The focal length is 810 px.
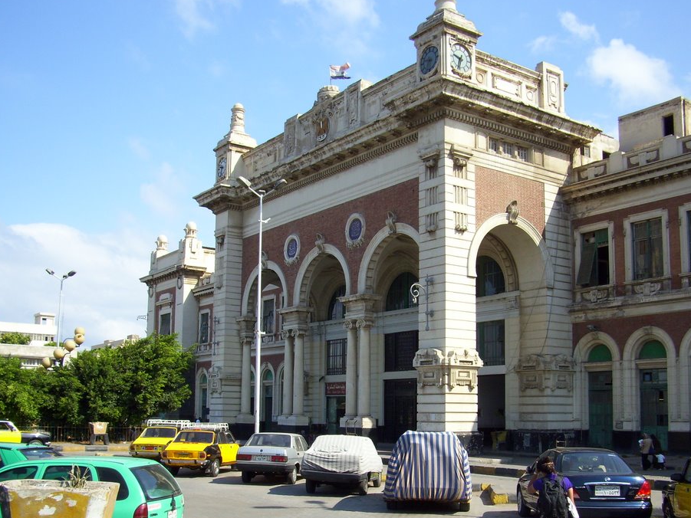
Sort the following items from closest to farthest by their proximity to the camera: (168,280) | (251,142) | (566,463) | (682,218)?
(566,463)
(682,218)
(251,142)
(168,280)

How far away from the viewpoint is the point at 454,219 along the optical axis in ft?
92.7

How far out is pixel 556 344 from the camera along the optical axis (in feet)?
98.9

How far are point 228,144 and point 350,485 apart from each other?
2639cm

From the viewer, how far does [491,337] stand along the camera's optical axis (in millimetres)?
32429

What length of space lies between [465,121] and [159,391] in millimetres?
20863

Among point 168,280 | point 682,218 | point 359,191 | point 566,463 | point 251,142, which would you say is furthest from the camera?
point 168,280

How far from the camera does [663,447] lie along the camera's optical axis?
2708cm

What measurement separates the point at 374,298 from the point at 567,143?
32.2ft

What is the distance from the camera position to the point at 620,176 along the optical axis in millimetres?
29385

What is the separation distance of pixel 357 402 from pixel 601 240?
11.9m

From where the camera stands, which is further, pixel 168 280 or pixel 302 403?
pixel 168 280

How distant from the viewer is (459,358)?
89.1ft

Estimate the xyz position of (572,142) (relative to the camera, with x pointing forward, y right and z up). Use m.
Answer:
(32.45, 9.03, 4.65)

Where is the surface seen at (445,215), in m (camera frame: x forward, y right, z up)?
(28.04, 3.46, 1.49)

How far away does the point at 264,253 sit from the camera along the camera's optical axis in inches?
1567

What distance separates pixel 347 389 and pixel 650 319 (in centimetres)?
1240

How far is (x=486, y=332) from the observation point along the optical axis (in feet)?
107

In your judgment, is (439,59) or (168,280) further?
(168,280)

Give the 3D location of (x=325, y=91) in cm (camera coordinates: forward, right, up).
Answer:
(3616, -88, 741)

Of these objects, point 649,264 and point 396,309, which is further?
point 396,309

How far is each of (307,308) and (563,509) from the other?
92.2 feet

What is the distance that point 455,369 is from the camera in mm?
27070
